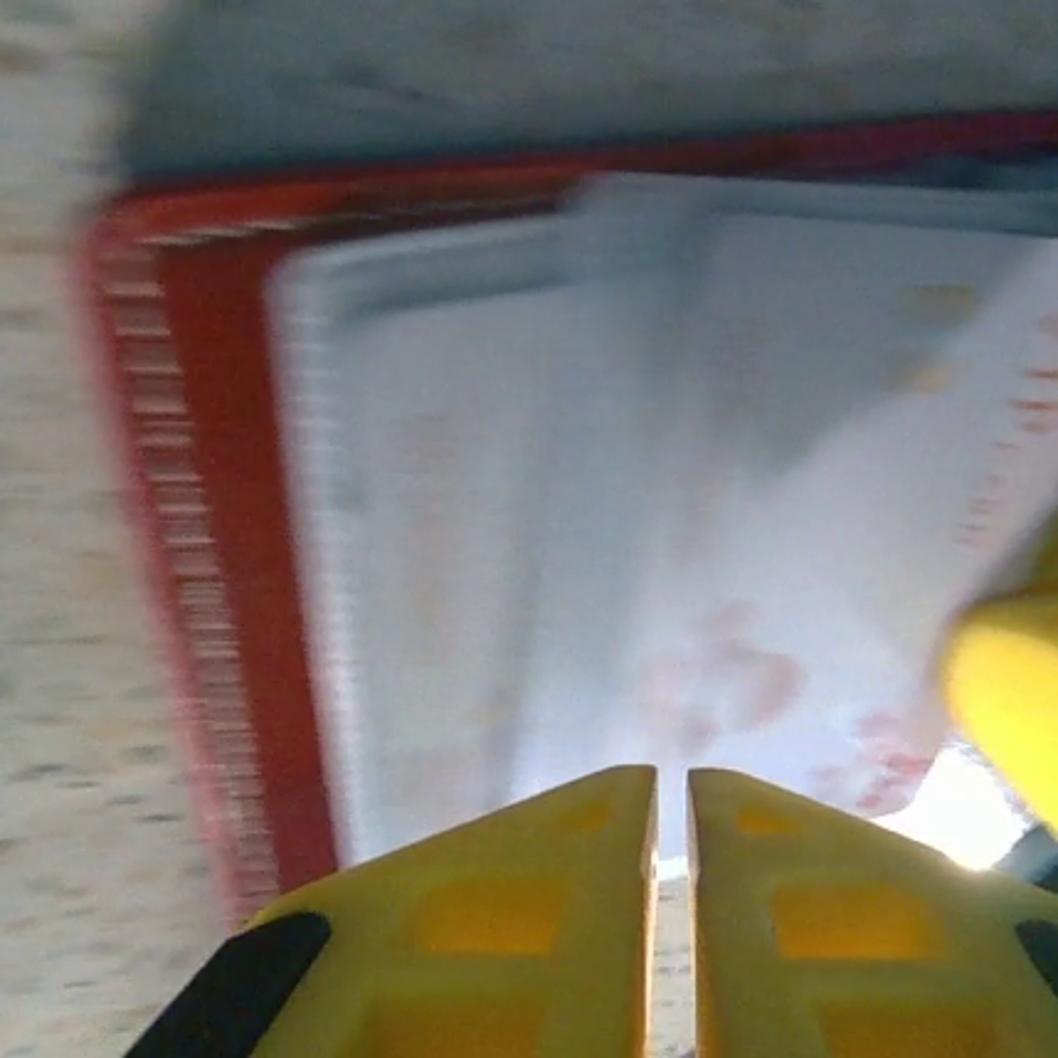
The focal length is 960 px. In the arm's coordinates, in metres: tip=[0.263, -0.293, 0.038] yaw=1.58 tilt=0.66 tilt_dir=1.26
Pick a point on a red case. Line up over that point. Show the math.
Red case: at (178, 257)
Spot straight below the gripper: (577, 700)
Error right in the picture ≈ -0.022 m
Error up in the picture ≈ 0.056 m
Picture right, in the arm's axes = (cos(yaw), sin(yaw)) = (cos(1.58), sin(1.58)) = (-0.009, 1.000)
Picture up, in the arm's axes = (-sin(yaw), cos(yaw)) = (-1.000, -0.009)
Move = error right * picture right + error up * picture up = -0.022 * (-0.009, 1.000) + 0.056 * (-1.000, -0.009) = (-0.056, -0.023) m
Target = tip + move = (0.263, -0.293) + (-0.056, -0.023) = (0.207, -0.316) m
Distance to move = sqrt((-0.056)^2 + (-0.023)^2) = 0.061 m
Already lined up (within 0.02 m)? 0.061 >= 0.02, so no
